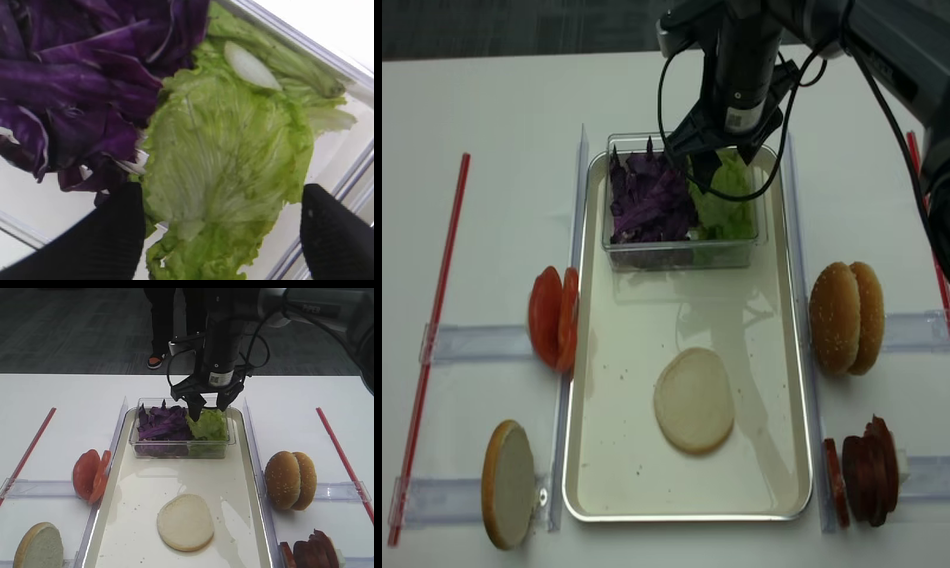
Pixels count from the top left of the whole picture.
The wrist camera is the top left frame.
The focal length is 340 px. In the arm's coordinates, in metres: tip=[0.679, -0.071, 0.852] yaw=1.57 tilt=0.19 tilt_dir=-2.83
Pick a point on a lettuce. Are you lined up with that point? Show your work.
Lettuce: at (225, 168)
Where the gripper would land: (226, 172)
Error right in the image ≈ -0.001 m
Error up in the image ≈ 0.002 m
Image right, in the arm's axes = (cos(yaw), sin(yaw)) = (cos(1.57), sin(1.57)) = (0.001, 1.000)
Image up, in the arm's axes = (-sin(yaw), cos(yaw)) = (-1.000, 0.001)
Move = error right * image right + error up * image up = -0.001 * (0.001, 1.000) + 0.002 * (-1.000, 0.001) = (-0.002, -0.001) m
New position = tip + move = (0.679, -0.071) + (-0.002, -0.001) = (0.677, -0.072) m
Distance to move = sqrt((-0.002)^2 + (-0.001)^2) = 0.002 m
Lined up (within 0.02 m)? 0.002 < 0.02, so yes
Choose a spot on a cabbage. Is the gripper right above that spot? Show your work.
Cabbage: at (77, 64)
Where the gripper would land: (226, 172)
Error right in the image ≈ -0.066 m
Error up in the image ≈ 0.048 m
Image right, in the arm's axes = (cos(yaw), sin(yaw)) = (cos(1.57), sin(1.57)) = (0.001, 1.000)
Image up, in the arm's axes = (-sin(yaw), cos(yaw)) = (-1.000, 0.001)
Move = error right * image right + error up * image up = -0.066 * (0.001, 1.000) + 0.048 * (-1.000, 0.001) = (-0.048, -0.066) m
New position = tip + move = (0.679, -0.071) + (-0.048, -0.066) = (0.631, -0.137) m
Distance to move = sqrt((-0.048)^2 + (-0.066)^2) = 0.082 m
Lined up (within 0.02 m)? 0.082 >= 0.02, so no
